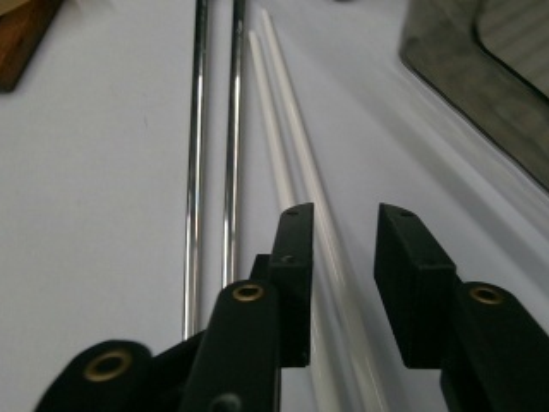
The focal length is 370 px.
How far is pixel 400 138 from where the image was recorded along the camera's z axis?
0.489 feet

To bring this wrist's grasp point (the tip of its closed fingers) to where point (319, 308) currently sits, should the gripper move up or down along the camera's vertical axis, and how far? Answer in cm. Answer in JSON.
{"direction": "down", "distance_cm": 2.8}

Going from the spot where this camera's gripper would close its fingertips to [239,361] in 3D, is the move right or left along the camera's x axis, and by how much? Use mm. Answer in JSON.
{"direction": "left", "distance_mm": 24}

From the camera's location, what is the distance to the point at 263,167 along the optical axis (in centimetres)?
15.0

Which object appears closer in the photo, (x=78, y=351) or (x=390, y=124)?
(x=78, y=351)

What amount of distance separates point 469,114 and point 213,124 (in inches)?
4.17

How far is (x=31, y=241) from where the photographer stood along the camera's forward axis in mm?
147

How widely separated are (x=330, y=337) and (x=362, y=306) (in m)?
0.015

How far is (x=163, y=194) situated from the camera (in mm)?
149

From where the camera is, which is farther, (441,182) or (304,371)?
(441,182)

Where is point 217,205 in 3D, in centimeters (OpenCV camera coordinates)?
(-2.2, 0.0, 14.5)

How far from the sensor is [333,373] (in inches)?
4.55

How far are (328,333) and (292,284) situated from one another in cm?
5.8

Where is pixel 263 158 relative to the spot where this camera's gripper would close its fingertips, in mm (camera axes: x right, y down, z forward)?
(-23, -26, 40)

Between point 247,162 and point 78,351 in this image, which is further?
point 247,162

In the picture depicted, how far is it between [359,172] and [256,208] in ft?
0.139

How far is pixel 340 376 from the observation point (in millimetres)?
115

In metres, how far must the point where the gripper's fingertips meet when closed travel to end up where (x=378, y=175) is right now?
0.043

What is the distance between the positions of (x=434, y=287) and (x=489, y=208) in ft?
0.273

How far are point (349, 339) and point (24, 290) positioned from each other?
0.114 m

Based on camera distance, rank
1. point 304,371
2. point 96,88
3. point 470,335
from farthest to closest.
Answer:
point 96,88
point 304,371
point 470,335

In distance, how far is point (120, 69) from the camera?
7.07 inches

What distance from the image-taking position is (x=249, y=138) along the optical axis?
15.6 cm

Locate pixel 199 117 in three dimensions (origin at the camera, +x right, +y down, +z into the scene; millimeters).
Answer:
(-31, -38, 162)

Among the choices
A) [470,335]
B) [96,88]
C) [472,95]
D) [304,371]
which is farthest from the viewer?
[96,88]

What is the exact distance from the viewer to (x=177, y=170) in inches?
6.03

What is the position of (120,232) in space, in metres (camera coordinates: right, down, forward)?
(-0.057, 0.010, 0.144)
